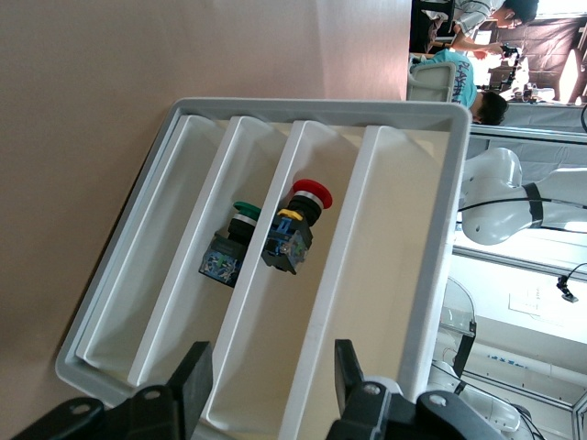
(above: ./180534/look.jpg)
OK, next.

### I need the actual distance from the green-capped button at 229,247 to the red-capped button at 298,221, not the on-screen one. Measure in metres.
approx. 0.075 metres

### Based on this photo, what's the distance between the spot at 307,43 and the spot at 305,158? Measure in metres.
approx. 0.386 metres

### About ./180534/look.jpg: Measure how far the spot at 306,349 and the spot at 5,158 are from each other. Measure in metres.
approx. 0.250 metres

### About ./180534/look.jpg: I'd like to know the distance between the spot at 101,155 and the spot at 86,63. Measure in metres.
approx. 0.074 metres

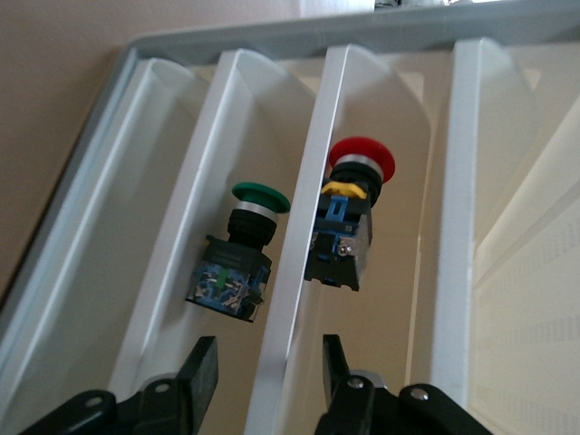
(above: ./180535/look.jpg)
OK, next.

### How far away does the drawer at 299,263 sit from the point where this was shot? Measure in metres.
approx. 0.154 metres

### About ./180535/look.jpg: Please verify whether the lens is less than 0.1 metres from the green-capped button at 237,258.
no

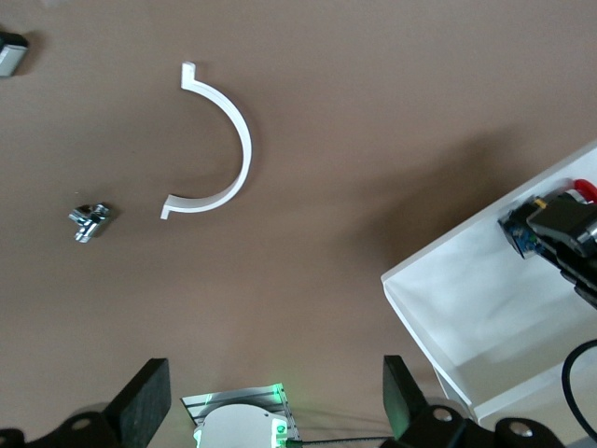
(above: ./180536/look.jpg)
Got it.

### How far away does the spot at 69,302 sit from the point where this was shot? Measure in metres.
approx. 0.555 metres

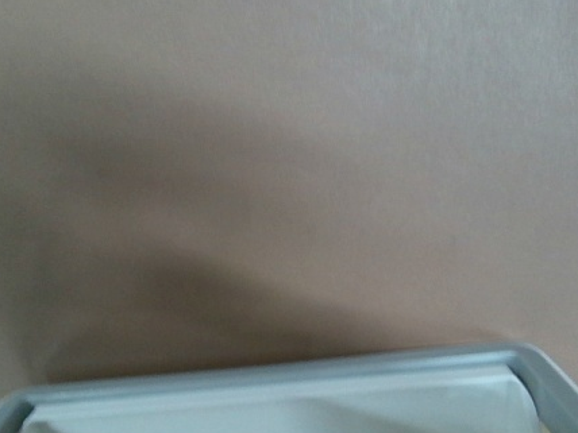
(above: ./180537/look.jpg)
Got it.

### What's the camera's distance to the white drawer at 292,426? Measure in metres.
approx. 0.256 metres

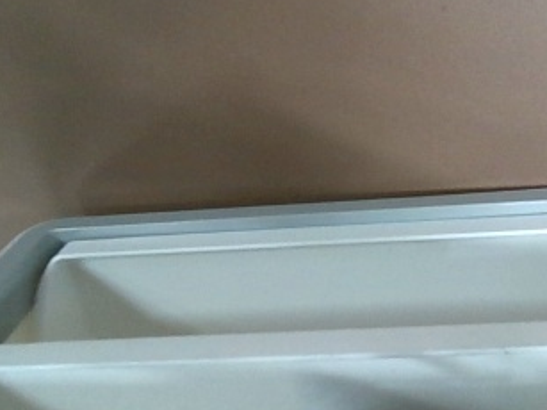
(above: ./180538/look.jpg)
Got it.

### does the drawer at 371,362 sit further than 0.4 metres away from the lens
no

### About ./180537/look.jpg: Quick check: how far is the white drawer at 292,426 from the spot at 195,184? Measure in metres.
approx. 0.130 metres

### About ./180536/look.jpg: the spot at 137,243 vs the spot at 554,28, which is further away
the spot at 137,243

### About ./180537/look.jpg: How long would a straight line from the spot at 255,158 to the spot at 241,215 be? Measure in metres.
approx. 0.028 metres

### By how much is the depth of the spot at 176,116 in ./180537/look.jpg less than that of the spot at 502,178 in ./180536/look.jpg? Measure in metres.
0.238 metres

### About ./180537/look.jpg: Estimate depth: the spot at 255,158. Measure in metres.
approx. 0.245 metres

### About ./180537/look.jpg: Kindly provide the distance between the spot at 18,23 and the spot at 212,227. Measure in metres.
approx. 0.124 metres

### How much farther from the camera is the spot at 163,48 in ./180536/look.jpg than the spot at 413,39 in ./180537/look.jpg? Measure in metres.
0.156 metres

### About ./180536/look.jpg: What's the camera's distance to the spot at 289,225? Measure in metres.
approx. 0.502 metres

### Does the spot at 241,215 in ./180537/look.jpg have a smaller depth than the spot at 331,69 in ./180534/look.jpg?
yes

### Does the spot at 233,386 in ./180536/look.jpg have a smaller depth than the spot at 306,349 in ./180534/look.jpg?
no

